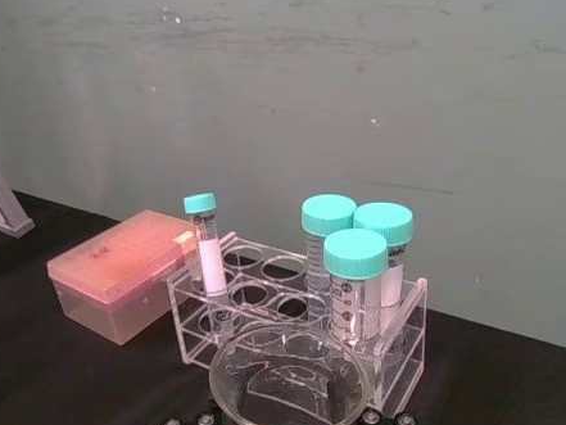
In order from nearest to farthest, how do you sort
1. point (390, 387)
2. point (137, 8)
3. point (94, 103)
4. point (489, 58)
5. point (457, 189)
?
point (390, 387) → point (489, 58) → point (457, 189) → point (137, 8) → point (94, 103)

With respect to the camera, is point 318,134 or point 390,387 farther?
point 318,134

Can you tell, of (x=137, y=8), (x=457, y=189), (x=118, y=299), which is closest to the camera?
(x=118, y=299)

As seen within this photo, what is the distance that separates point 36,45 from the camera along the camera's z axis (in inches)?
39.10

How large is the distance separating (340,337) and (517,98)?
16.55 inches

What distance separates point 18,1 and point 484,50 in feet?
2.893

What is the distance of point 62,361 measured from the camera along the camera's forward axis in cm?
38.5

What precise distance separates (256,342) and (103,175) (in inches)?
39.12

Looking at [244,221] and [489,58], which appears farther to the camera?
[244,221]

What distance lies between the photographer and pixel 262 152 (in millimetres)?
803

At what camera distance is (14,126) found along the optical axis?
1.173 meters

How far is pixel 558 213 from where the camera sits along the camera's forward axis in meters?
0.613

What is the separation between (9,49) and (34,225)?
65.3 cm

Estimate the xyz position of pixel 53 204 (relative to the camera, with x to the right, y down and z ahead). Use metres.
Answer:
(-0.309, -0.010, 0.658)

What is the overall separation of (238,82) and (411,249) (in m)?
0.358

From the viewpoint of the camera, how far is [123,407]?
341 millimetres

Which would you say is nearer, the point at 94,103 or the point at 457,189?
the point at 457,189

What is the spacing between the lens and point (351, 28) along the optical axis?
25.19 inches

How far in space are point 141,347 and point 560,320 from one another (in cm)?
54.2

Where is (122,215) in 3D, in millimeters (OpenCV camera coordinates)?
(-352, 5, 1087)

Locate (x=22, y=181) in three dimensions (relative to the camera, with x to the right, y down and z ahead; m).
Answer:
(-0.682, -0.081, 1.272)

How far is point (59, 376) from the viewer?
370mm

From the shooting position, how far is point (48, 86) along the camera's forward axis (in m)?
1.033
